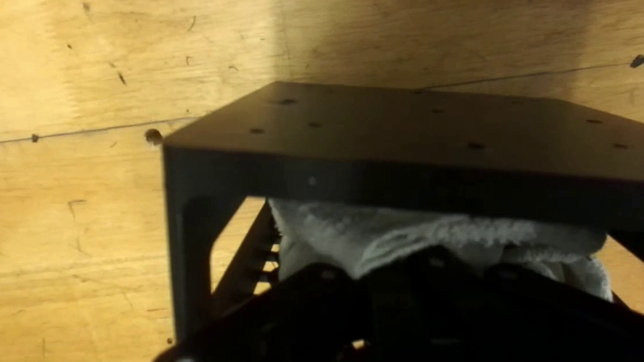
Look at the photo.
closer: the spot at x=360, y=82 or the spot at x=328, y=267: spot at x=328, y=267
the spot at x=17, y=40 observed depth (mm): 217
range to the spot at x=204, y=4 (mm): 204
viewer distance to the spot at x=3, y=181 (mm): 244
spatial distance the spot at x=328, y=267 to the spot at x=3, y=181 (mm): 224
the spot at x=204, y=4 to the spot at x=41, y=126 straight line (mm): 116
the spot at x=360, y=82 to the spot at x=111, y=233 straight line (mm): 169
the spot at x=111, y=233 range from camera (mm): 249
